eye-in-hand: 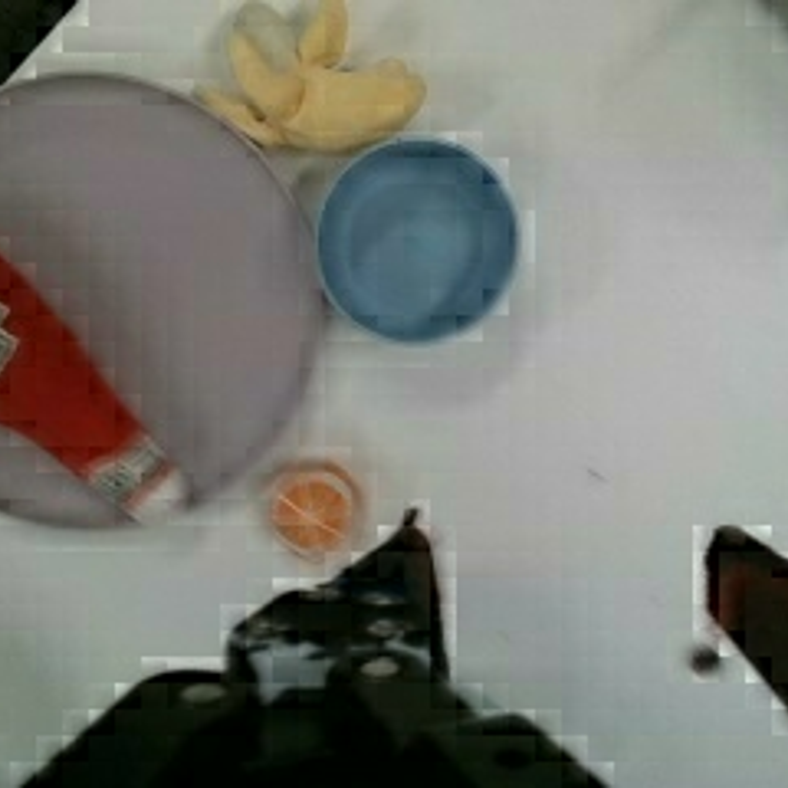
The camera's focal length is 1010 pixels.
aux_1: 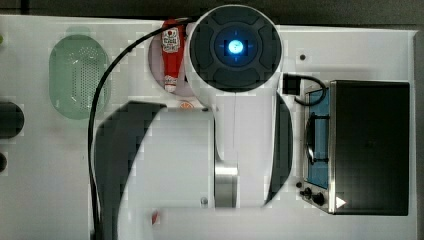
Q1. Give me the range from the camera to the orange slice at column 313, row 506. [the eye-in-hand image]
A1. 590mm

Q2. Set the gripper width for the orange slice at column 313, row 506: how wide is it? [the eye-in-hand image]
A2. 56mm

